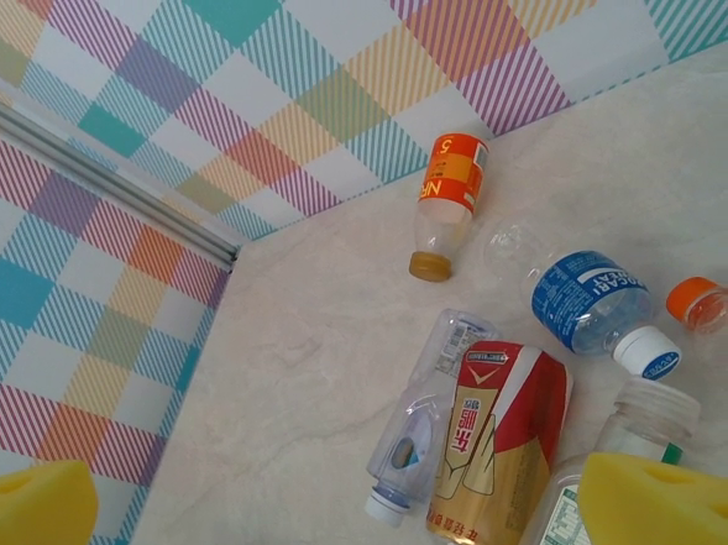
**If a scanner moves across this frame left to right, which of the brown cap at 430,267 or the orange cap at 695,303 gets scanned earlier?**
the brown cap

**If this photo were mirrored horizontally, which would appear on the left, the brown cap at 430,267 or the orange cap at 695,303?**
the orange cap

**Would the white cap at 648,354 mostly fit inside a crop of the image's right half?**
yes

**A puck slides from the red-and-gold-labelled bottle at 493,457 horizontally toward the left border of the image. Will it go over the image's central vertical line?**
yes

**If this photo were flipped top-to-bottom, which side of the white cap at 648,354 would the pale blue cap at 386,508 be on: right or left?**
left

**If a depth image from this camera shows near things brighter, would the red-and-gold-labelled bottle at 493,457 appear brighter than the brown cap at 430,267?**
yes

